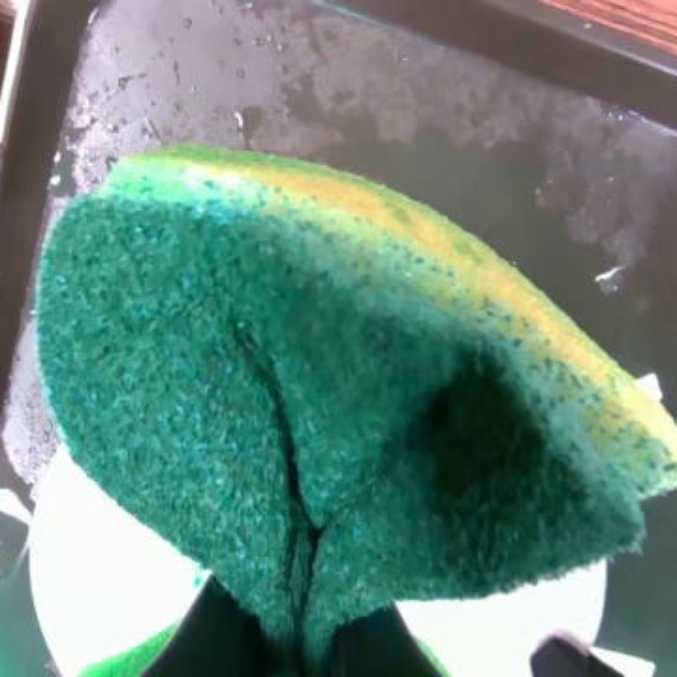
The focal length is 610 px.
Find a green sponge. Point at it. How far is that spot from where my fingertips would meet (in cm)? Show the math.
Where the fingertips would meet: at (293, 557), depth ≈ 9.5 cm
Green sponge: at (345, 410), depth ≈ 6.8 cm
Ahead = object depth − fingertip depth = 6.8 − 9.5 = -2.7 cm
Right of the fingertips ≈ 0.6 cm
Down from the fingertips ≈ -2.6 cm
Distance = √(ahead² + right² + down²) = √((-2.7)² + 0.6² + (-2.6)²) = 3.8 cm
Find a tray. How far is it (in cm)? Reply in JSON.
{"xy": [629, 170], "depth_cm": 19.5}
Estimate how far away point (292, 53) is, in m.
0.182
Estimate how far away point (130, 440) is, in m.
0.074
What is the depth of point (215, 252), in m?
0.069
